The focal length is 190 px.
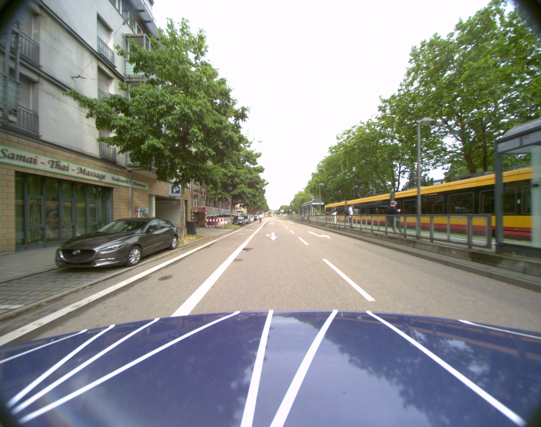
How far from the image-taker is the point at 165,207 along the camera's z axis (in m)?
20.5

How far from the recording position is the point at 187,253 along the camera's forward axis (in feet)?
27.4

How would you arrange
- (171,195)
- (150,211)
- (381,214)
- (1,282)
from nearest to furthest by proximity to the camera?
(1,282)
(150,211)
(171,195)
(381,214)

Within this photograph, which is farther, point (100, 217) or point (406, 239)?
point (100, 217)

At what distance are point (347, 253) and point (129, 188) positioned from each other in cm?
1313

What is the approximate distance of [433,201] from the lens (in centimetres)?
1393

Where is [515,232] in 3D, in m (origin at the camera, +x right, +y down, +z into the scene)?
(11.07, 0.77, 8.64)

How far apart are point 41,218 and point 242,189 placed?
608 inches

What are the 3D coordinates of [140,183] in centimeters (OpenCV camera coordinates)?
(-900, -220, 1309)

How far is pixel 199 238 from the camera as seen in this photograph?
42.6 ft

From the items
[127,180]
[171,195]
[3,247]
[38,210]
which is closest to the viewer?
[3,247]

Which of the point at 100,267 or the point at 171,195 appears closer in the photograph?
the point at 100,267

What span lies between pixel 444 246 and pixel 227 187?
21726 mm

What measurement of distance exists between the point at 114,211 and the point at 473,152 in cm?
2992

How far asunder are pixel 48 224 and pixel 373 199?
80.7 ft

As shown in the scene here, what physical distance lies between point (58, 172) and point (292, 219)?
43263mm

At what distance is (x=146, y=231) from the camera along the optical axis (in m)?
8.14

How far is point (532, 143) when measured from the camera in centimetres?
391

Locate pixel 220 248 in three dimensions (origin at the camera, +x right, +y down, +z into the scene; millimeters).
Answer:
(-2561, 1659, 9606)

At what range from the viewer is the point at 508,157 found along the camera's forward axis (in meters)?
4.31

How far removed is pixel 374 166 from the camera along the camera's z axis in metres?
32.2

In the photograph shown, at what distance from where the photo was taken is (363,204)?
23445mm

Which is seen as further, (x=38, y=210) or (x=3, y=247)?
(x=38, y=210)
